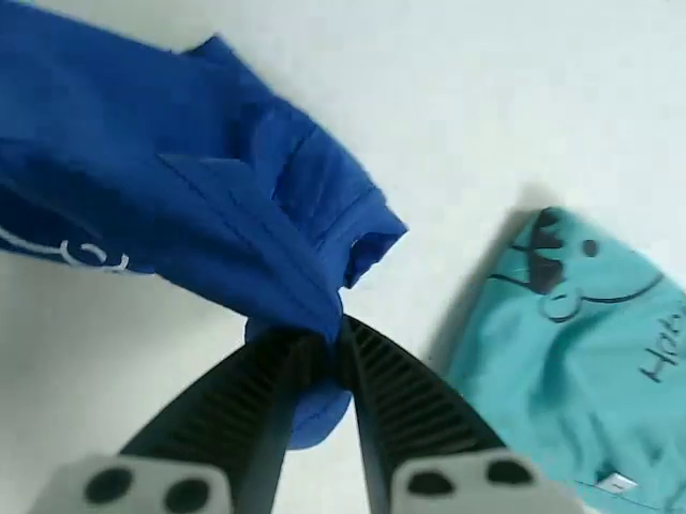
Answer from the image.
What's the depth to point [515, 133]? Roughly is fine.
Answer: It's about 287 millimeters away.
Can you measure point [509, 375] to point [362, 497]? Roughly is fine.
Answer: Roughly 110 millimeters.
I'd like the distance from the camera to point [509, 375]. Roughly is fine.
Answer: About 260 millimeters from the camera.
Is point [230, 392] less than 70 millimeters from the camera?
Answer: No
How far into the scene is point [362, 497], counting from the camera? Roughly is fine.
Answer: 279 millimeters, roughly.
